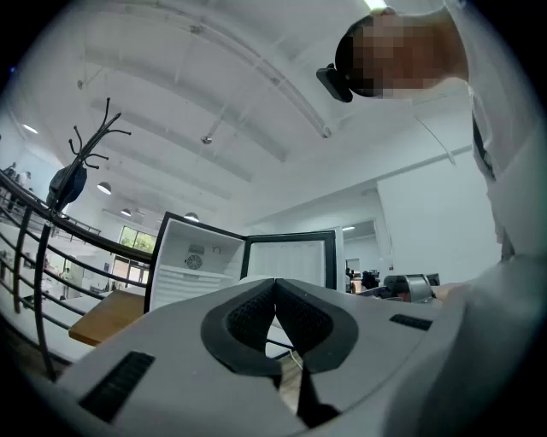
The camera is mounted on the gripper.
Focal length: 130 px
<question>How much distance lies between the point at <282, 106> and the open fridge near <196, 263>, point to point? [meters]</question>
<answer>Around 3.15 m.</answer>
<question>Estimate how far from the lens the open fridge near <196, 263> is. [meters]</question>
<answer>Around 0.75 m.</answer>
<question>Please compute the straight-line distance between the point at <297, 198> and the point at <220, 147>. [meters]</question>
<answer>Around 2.64 m.</answer>
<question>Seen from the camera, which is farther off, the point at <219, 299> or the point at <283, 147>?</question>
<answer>The point at <283, 147>.</answer>
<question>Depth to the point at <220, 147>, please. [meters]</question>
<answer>Around 3.28 m.</answer>
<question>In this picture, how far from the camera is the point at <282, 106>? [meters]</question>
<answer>Around 2.24 m.</answer>
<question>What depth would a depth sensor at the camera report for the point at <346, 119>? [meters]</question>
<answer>Around 2.22 m.</answer>
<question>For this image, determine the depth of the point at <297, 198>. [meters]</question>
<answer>Around 3.03 m.</answer>
